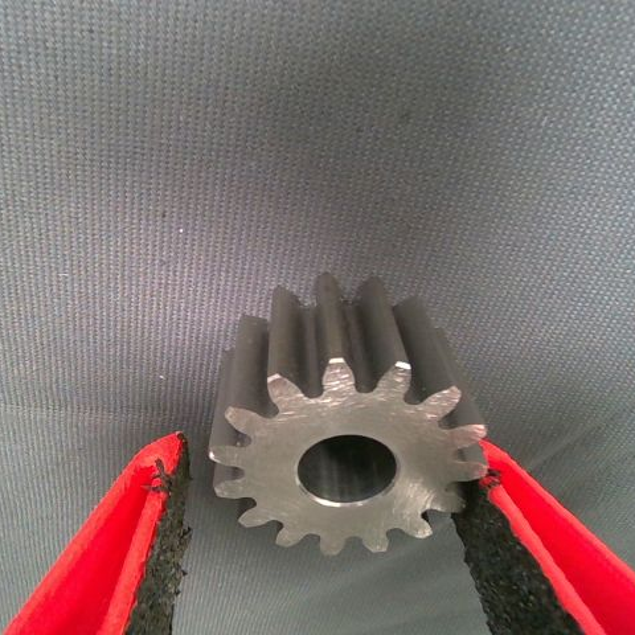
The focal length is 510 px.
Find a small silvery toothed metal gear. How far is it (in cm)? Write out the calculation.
Location: (348, 429)
Endpoints: (215, 417), (476, 409)
Size in the image = sqrt((476 - 215)^2 + (417 - 409)^2) = 261 px
Actual size: about 3.8 cm
Depth = focal length * actual size / size in the image = 510 * 3.8 / 261 = 7.4 cm
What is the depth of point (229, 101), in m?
0.070
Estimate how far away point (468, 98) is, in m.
0.070
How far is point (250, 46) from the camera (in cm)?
6.6
